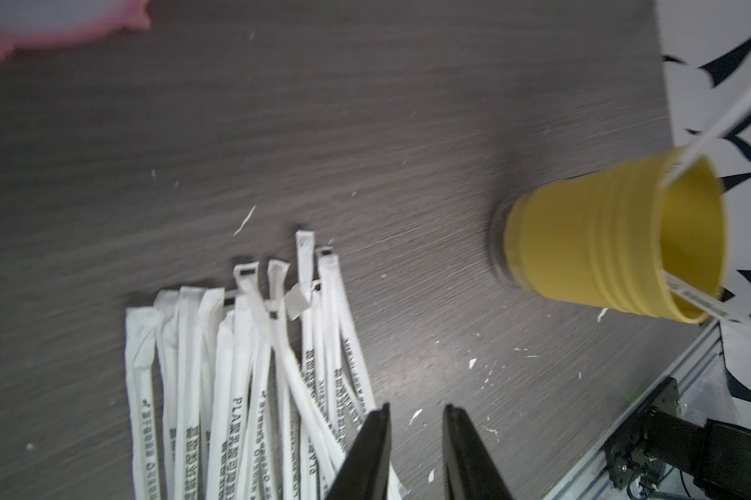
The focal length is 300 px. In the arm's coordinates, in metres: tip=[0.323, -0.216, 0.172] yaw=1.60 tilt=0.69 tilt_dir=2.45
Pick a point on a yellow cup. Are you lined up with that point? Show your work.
Yellow cup: at (593, 237)
Where the gripper would land, going straight down: (412, 426)
Error right in the image ~ 0.180 m
Error up in the image ~ 0.067 m
Image right, in the arm's axes = (cos(yaw), sin(yaw)) = (cos(1.60), sin(1.60)) = (-0.029, 1.000)
Image up, in the arm's axes = (-sin(yaw), cos(yaw)) = (-1.000, -0.029)
Move = error right * image right + error up * image up = 0.180 * (-0.029, 1.000) + 0.067 * (-1.000, -0.029) = (-0.072, 0.178) m
New position = tip + move = (0.323, -0.216) + (-0.072, 0.178) = (0.251, -0.038) m
Distance to move = sqrt((-0.072)**2 + 0.178**2) = 0.192 m
Lined up (within 0.02 m)? 0.192 >= 0.02, so no
